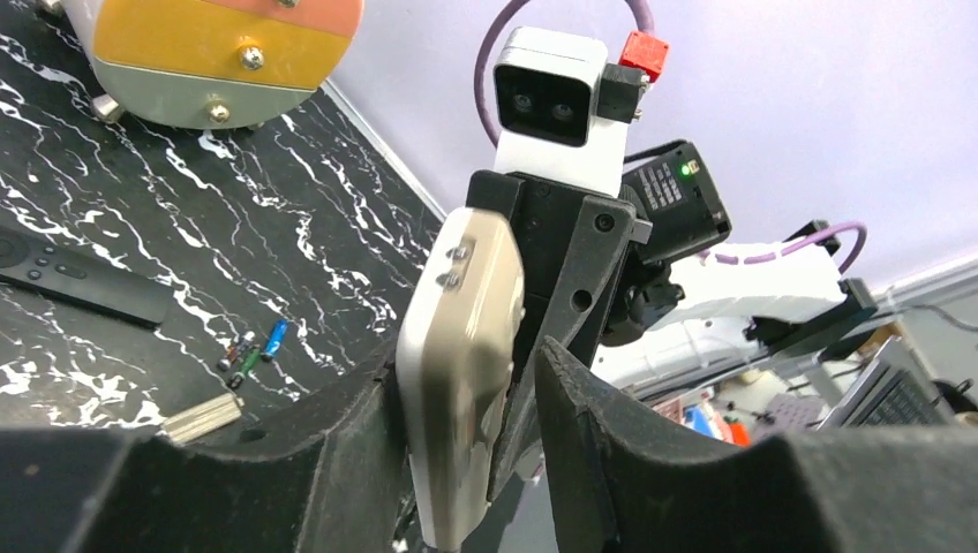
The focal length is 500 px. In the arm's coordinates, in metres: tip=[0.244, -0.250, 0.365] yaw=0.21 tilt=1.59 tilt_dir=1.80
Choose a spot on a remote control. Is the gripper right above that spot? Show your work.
Remote control: at (42, 267)
Spot straight below the gripper: (117, 546)
Gap right in the picture ~ -0.131 m
Gap up in the picture ~ 0.165 m
Picture right, in the arm's axes = (cos(yaw), sin(yaw)) = (cos(0.21), sin(0.21)) = (0.978, 0.208)
Picture up, in the arm's axes = (-sin(yaw), cos(yaw)) = (-0.208, 0.978)
Move = gap right * picture right + gap up * picture up = -0.131 * (0.978, 0.208) + 0.165 * (-0.208, 0.978) = (-0.162, 0.134) m
Goal = tip + move = (0.244, -0.250) + (-0.162, 0.134) = (0.082, -0.116) m
Distance to move = sqrt((-0.162)**2 + 0.134**2) = 0.210 m
Lined up (within 0.02 m)? 0.210 >= 0.02, so no
